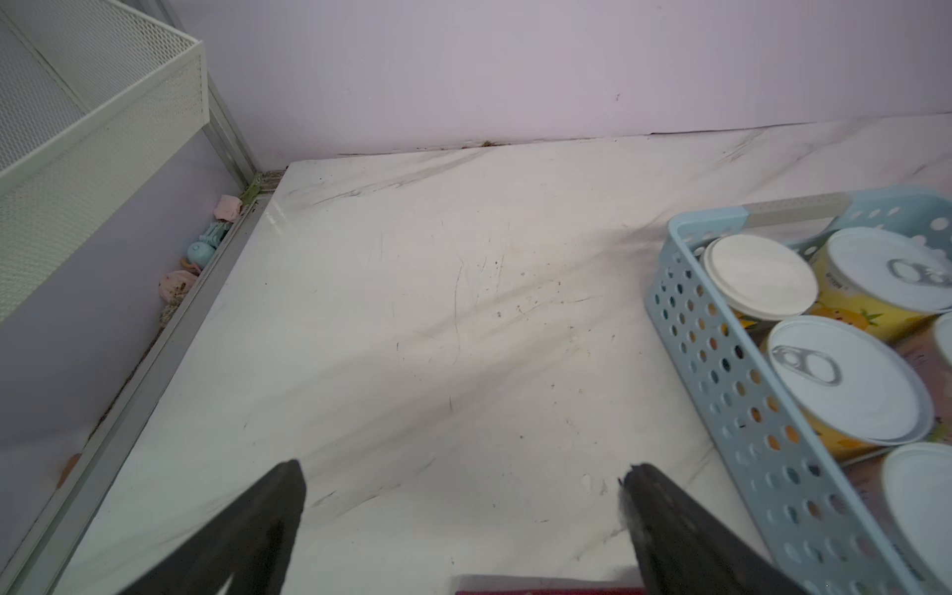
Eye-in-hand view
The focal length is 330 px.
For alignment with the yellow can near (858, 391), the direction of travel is right.
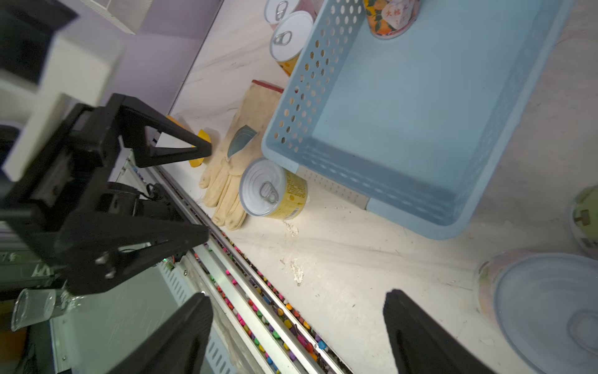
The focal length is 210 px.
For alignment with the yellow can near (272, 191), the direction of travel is left.
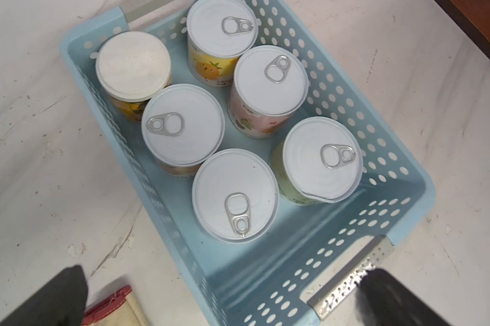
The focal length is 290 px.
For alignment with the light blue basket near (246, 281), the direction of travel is right.
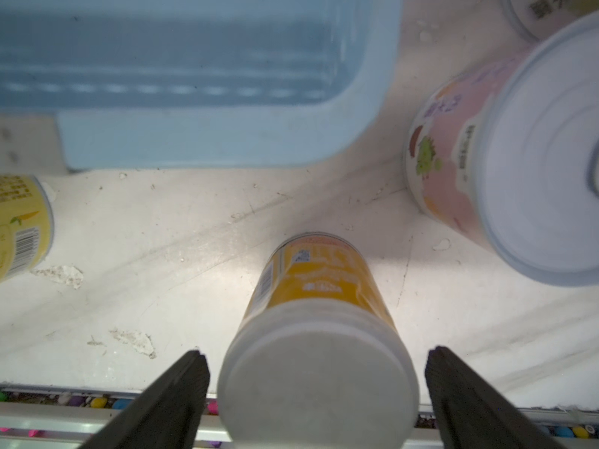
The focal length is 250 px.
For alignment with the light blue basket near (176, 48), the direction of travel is left.
